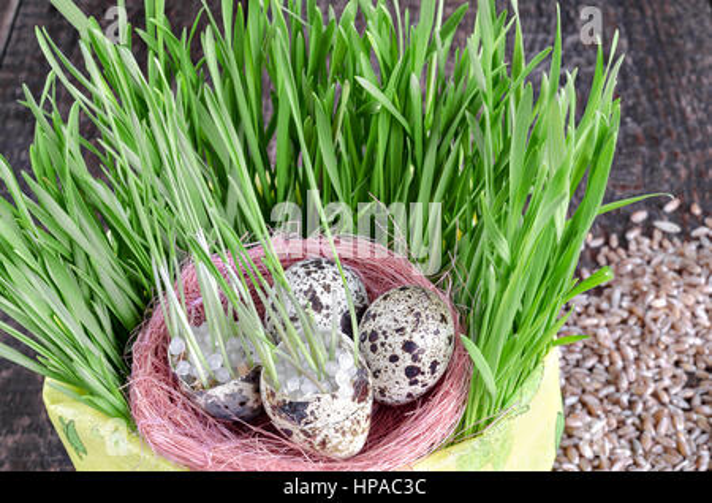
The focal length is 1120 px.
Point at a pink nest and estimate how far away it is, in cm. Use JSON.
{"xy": [263, 438], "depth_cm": 28.3}
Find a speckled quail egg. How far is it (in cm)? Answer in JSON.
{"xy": [325, 405], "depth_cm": 26.9}
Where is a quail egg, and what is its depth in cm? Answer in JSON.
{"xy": [407, 344], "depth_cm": 28.1}
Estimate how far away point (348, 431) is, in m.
0.273
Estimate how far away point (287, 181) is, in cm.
31.8
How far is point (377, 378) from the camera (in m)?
0.287
